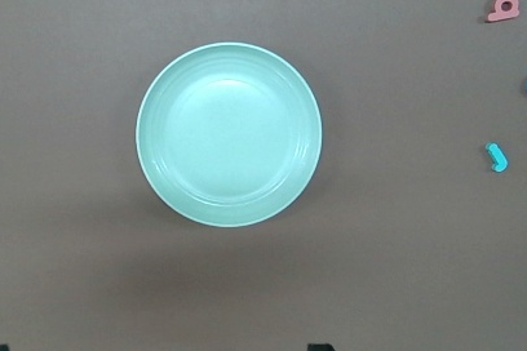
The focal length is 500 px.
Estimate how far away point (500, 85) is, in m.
0.543
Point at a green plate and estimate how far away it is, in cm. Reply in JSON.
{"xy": [229, 128], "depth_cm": 55.1}
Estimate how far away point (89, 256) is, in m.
0.585
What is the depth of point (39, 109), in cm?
55.7
